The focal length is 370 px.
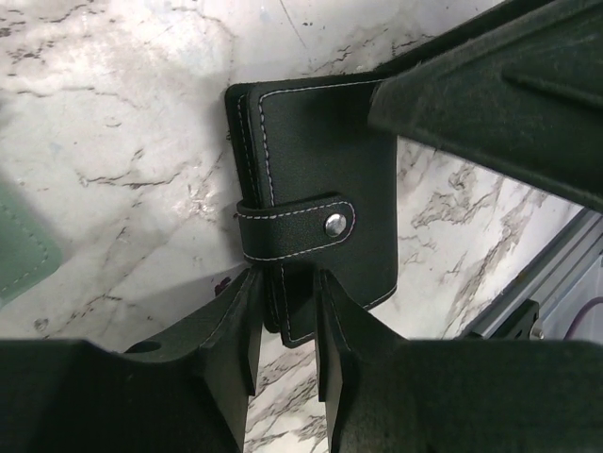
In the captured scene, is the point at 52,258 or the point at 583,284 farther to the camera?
the point at 583,284

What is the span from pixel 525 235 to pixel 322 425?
244 mm

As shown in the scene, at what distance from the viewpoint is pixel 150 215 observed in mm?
125

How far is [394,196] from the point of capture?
0.17 metres

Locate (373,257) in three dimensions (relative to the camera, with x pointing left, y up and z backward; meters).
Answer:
(-0.031, -0.012, -0.166)

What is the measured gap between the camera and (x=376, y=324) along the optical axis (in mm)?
91

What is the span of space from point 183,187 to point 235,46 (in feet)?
0.17

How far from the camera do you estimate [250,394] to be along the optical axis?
5.00 inches

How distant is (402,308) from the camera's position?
0.23 meters

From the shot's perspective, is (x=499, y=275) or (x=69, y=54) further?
(x=499, y=275)

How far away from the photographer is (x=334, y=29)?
15.5 cm

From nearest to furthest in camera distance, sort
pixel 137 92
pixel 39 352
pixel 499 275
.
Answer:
pixel 39 352, pixel 137 92, pixel 499 275

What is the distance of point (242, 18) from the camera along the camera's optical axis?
130mm

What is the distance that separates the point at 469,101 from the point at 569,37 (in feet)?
0.08

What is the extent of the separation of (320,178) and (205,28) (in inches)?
2.52

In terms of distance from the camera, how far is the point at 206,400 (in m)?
0.07

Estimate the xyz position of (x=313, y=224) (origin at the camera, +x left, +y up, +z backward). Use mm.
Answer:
(-3, 3, -137)

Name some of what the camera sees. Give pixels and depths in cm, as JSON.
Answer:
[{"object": "silver snap", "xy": [334, 225], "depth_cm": 14.1}]
